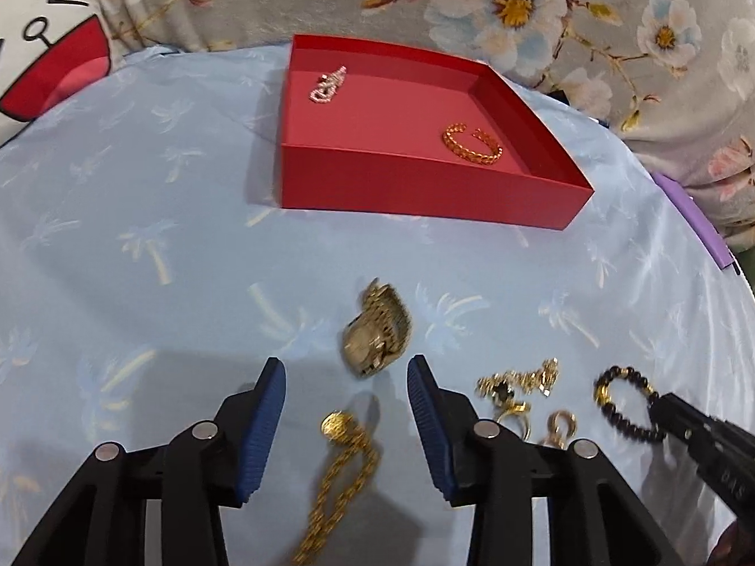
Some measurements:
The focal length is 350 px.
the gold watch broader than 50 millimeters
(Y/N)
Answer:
N
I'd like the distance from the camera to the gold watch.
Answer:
around 142 millimeters
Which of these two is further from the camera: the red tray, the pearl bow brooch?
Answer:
the pearl bow brooch
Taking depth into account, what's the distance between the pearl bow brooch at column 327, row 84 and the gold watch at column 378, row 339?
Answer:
around 279 millimeters
